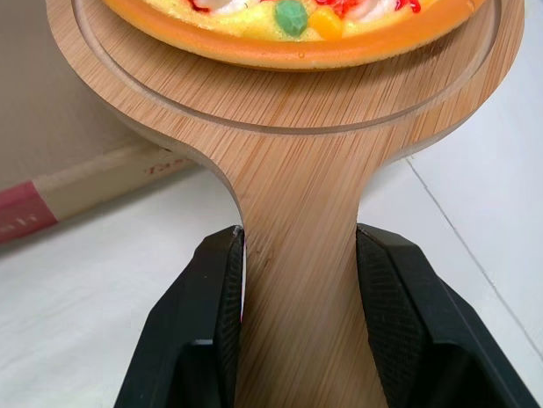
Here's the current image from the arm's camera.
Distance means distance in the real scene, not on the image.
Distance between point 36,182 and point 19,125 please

~0.04m

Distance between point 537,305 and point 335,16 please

~0.26m

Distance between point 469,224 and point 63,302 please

~0.26m

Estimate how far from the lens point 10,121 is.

~0.17m

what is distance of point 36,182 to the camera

~0.15m

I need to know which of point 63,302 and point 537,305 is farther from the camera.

Point 537,305

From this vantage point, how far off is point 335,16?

~0.11m

